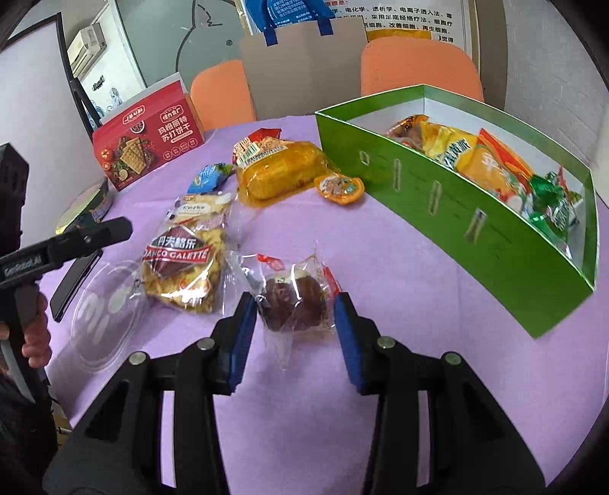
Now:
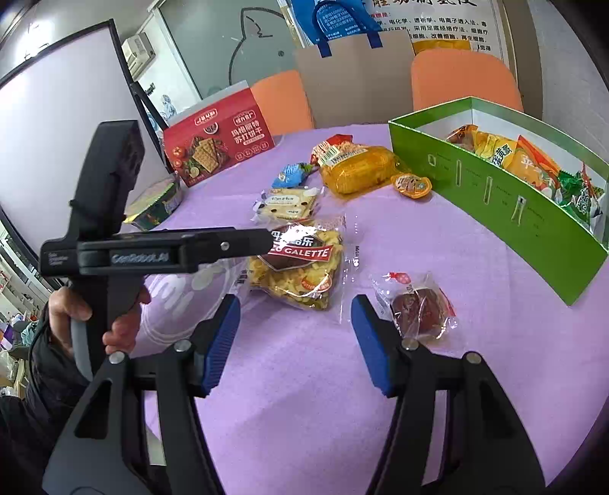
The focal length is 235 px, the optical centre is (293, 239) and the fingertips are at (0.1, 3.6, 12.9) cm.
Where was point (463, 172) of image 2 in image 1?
[402, 174]
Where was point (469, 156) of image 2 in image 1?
[411, 155]
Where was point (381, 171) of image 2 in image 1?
[304, 172]
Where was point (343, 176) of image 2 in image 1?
[255, 179]
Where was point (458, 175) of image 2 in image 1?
[396, 178]
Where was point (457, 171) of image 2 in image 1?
[395, 173]
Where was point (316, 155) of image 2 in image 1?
[236, 154]
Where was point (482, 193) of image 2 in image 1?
[427, 200]
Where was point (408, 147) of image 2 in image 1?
[338, 142]
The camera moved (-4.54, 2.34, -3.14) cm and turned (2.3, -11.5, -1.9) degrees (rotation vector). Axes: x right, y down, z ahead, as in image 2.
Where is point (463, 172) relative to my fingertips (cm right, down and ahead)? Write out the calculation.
In image 1: (402, 174)
Lens distortion: too large to triangulate
Depth by eye: about 17.0 cm
Right of the camera: about 15.8 cm
Down from the camera: about -6.3 cm
Offset = (right, down, depth) - fingertips = (15.8, -6.3, 17.0) - (0.1, 3.6, 12.9) = (15.7, -9.9, 4.1) cm
Would closing now pinch that exact spot? no
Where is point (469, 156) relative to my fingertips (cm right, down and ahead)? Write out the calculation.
In image 1: (411, 155)
Lens distortion: too large to triangulate
Depth by eye: about 15.2 cm
Right of the camera: about 15.3 cm
Down from the camera: about -7.2 cm
Offset = (right, down, depth) - fingertips = (15.3, -7.2, 15.2) - (0.1, 3.6, 12.9) = (15.2, -10.8, 2.3) cm
Would closing now pinch that exact spot? no
